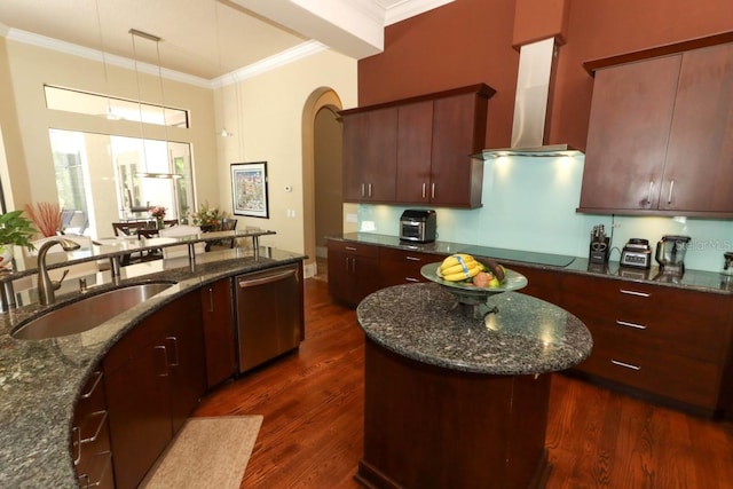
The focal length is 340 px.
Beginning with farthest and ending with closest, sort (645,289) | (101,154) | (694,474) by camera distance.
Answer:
(101,154) → (645,289) → (694,474)

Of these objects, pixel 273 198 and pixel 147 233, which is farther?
pixel 273 198

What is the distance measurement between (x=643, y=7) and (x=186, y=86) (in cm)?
635

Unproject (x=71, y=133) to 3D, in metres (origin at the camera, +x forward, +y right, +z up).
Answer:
(4.86, -4.25, 1.60)

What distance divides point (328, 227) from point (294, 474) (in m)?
5.57

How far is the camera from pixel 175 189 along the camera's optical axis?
6191mm

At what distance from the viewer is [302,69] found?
4.89 m

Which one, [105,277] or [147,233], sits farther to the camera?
[147,233]

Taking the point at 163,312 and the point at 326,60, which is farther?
the point at 326,60

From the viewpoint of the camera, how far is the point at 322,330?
3.58m

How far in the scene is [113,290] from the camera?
200 cm

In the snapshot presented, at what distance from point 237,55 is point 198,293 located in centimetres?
438

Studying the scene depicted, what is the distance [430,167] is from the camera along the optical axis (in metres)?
3.45

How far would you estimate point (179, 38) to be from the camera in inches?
177

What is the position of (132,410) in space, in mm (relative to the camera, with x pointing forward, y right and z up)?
(1545, -1072, -760)

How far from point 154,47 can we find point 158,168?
1.96 meters

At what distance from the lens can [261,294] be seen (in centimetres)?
259

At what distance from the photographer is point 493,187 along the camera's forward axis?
3.39 metres

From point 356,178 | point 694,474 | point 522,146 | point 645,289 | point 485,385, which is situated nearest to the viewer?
point 485,385

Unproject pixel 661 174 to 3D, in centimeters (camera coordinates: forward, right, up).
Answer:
(236, 206, 49)

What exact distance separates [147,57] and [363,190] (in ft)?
13.6

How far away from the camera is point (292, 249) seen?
5418 millimetres

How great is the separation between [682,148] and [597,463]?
6.84ft
